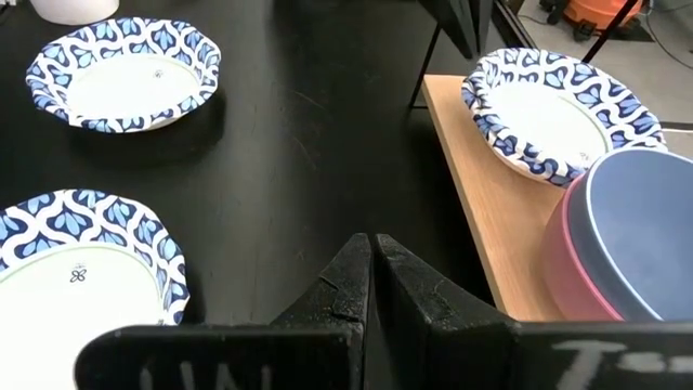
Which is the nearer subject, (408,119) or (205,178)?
(205,178)

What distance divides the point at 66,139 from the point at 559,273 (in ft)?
1.48

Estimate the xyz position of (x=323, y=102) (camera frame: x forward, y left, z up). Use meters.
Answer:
(0.436, 0.026, 0.114)

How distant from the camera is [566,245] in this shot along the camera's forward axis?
215mm

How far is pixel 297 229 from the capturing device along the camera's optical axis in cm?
32.9

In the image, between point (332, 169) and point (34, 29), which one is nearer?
point (332, 169)

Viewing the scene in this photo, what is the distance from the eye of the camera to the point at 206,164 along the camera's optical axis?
35.9 centimetres

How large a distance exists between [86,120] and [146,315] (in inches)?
7.24

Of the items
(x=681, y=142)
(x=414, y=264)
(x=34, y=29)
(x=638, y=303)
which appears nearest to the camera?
(x=414, y=264)

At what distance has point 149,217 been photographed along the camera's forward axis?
0.889ft

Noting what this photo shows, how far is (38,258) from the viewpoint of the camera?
27.4 centimetres

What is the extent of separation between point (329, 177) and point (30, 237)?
251 mm

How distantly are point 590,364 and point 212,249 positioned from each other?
0.31 metres

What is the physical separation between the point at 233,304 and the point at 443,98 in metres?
0.30

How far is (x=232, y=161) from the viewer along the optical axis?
365mm

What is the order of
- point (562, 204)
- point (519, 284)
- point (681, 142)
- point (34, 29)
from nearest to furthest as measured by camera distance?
point (562, 204) → point (519, 284) → point (34, 29) → point (681, 142)

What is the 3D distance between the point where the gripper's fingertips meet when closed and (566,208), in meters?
0.18

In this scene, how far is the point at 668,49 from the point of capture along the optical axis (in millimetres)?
2496

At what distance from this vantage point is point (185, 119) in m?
0.39

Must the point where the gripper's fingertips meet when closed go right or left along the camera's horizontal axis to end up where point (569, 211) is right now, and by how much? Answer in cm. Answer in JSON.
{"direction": "right", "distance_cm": 13.3}

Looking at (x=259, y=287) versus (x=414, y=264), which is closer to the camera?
(x=414, y=264)

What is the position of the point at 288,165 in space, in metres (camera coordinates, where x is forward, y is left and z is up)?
(0.372, 0.058, 0.031)

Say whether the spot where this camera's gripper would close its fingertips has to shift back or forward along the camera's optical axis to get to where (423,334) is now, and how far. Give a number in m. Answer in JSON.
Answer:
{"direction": "back", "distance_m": 0.047}

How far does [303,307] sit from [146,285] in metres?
0.27

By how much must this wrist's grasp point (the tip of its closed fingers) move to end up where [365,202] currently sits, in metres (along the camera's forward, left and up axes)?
(0.248, -0.011, 0.011)

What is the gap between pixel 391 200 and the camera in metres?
0.36

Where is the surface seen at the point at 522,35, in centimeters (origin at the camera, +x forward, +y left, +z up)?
(57.1, -29.1, 26.0)
